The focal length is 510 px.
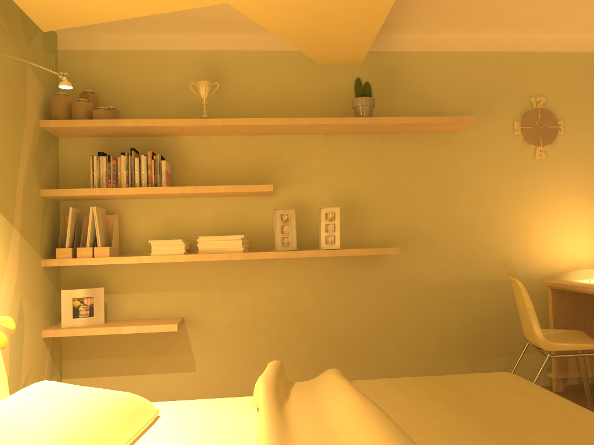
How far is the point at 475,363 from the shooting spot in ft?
11.3

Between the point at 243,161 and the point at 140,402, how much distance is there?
185 centimetres

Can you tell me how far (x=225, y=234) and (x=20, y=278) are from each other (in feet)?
3.91

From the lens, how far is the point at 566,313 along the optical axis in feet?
11.0

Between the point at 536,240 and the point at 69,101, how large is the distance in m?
3.14

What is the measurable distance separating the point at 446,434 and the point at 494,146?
245 cm

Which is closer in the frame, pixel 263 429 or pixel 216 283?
pixel 263 429

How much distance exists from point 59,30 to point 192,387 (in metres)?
2.40

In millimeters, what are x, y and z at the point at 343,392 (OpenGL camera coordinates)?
(168, -612, -1848)

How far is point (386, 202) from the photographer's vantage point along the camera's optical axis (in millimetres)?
3430

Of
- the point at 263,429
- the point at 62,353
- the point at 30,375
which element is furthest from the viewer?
the point at 62,353

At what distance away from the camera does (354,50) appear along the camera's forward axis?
9.99 feet

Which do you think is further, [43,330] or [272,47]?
[272,47]

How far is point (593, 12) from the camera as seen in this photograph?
3.21 meters

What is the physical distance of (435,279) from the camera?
344 centimetres

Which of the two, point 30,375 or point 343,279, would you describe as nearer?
point 30,375

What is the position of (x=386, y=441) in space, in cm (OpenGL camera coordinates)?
(24, -58, -136)

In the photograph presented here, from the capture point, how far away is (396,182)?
3.44 metres

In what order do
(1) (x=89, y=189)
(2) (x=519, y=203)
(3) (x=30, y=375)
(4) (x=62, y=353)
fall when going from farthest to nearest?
(2) (x=519, y=203)
(4) (x=62, y=353)
(1) (x=89, y=189)
(3) (x=30, y=375)

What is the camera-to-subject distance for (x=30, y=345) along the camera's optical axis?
2743 mm

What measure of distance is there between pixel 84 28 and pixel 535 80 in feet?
9.87

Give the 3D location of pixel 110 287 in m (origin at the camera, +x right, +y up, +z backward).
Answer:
(-1.17, -0.41, -3.24)

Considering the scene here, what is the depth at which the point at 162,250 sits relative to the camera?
3005 mm
